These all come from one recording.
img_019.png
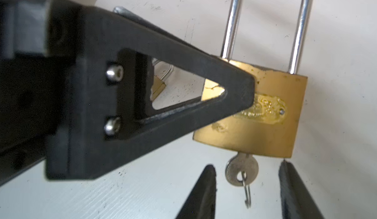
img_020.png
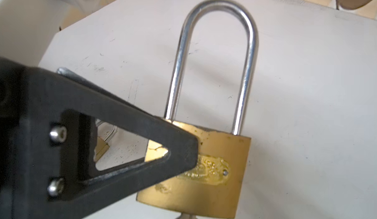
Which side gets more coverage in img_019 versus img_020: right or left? Left
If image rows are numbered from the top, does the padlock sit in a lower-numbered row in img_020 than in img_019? No
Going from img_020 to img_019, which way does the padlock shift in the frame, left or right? Right
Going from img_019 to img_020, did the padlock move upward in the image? No
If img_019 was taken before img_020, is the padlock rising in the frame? No
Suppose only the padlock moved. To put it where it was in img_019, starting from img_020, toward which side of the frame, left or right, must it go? Right
